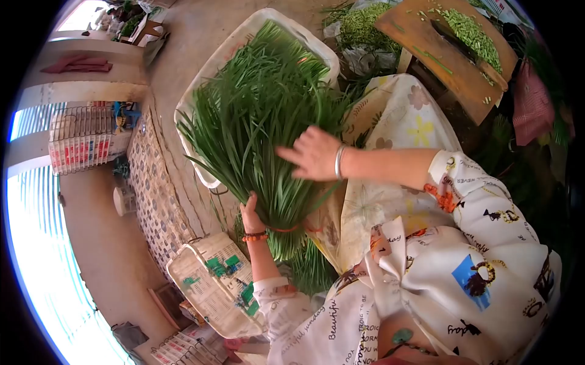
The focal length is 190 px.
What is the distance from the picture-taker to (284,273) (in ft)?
3.39

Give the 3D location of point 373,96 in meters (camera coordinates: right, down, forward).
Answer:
(0.183, -0.205, 0.370)

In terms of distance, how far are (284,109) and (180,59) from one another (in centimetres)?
164.3

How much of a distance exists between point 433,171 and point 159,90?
2.16 metres

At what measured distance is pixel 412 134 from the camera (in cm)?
31.9

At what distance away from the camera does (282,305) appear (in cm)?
30.8

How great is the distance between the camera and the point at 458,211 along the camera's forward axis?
0.17 metres

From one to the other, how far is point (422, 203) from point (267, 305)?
363mm

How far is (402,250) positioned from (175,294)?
279.2cm

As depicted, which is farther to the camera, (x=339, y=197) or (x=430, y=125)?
(x=339, y=197)

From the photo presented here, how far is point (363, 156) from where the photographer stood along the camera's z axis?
276mm

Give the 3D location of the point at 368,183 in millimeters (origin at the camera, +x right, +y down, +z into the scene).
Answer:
(159, -4, 384)

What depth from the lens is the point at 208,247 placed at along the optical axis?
961 mm

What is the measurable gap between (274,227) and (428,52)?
1.922 feet

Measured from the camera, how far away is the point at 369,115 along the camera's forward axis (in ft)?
1.31

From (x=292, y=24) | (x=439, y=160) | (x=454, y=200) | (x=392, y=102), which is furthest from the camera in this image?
(x=292, y=24)

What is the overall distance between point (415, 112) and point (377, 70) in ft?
1.64

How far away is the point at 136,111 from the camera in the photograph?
1.55 metres

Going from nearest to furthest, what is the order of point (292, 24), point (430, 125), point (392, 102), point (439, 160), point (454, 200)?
point (454, 200)
point (439, 160)
point (430, 125)
point (392, 102)
point (292, 24)

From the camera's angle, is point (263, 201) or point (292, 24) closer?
point (263, 201)

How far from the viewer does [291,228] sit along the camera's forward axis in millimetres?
445

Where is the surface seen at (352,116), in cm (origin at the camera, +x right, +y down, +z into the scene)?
(13.3, -16.0, 39.9)
